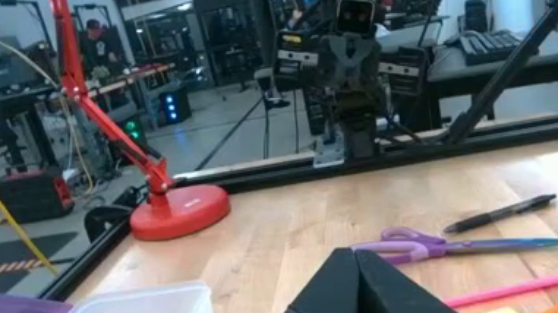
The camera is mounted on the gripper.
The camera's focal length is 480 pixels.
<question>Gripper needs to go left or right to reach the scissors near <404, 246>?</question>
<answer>Right.</answer>
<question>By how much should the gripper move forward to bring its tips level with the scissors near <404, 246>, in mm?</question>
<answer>343 millimeters.</answer>
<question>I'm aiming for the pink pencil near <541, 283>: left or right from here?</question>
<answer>Right.</answer>
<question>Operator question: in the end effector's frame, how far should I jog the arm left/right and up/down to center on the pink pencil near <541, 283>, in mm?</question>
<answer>179 millimeters right / 152 millimeters down.</answer>
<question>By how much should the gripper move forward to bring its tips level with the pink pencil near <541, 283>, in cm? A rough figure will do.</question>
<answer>25 centimeters.</answer>
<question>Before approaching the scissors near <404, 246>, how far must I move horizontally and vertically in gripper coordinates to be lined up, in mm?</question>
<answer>83 millimeters right / 166 millimeters down.</answer>
